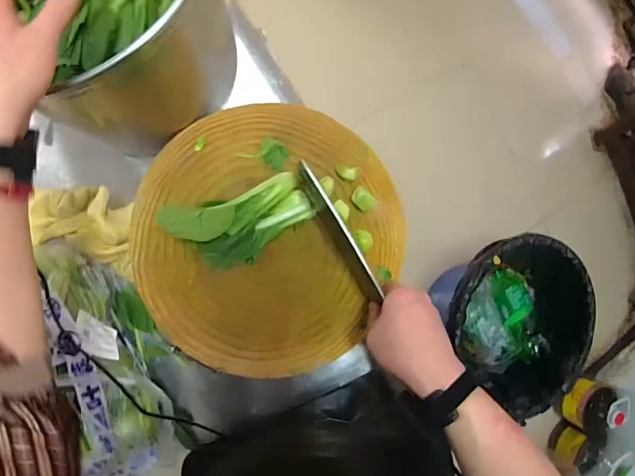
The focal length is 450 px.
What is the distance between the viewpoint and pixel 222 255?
1.713ft

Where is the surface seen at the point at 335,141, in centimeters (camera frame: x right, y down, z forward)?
(2.6, -12.2, 56.9)

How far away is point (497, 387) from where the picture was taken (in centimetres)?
101.4

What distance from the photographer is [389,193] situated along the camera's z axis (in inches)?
22.08

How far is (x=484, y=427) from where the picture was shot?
35.7cm

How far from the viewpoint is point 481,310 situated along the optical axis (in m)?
1.175

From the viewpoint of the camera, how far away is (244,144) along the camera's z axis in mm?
549

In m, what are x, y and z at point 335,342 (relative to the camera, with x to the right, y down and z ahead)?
(0.027, 0.130, 0.555)

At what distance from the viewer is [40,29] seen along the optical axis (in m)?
0.236

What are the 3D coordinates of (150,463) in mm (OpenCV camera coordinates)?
(-194, 296, 493)

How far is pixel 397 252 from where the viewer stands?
56.7 centimetres

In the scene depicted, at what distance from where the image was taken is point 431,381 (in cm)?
40.0
